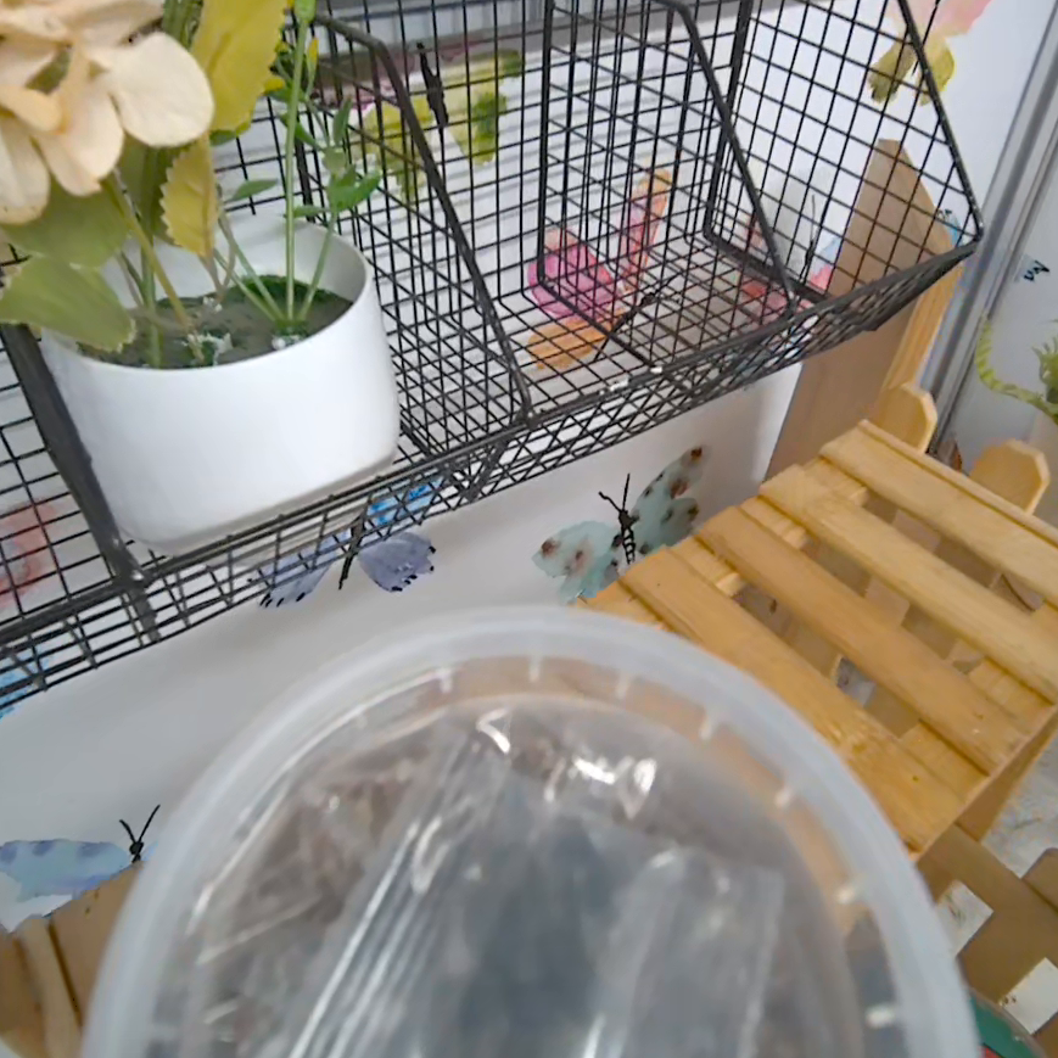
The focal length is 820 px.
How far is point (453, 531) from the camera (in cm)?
48.8
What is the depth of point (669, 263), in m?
0.44
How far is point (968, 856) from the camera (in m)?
0.32
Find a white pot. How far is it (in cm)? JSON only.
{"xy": [229, 441], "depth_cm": 20.7}
